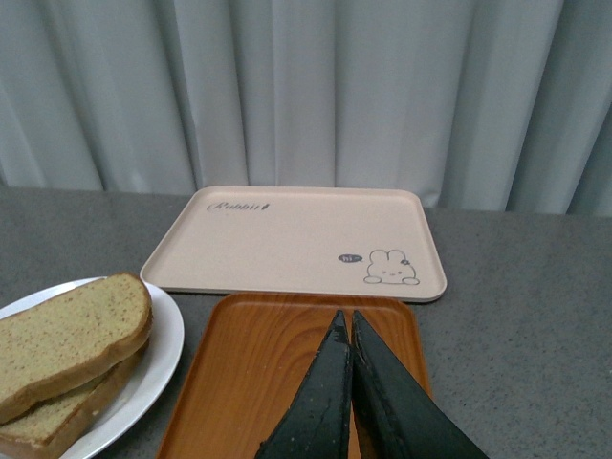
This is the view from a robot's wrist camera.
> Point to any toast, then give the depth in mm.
[68, 335], 316 mm
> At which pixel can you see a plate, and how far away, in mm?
[162, 350], 355 mm
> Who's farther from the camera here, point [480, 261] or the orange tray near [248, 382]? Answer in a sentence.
Point [480, 261] is more distant.
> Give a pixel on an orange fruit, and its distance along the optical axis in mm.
No orange fruit in view, so I can't say.
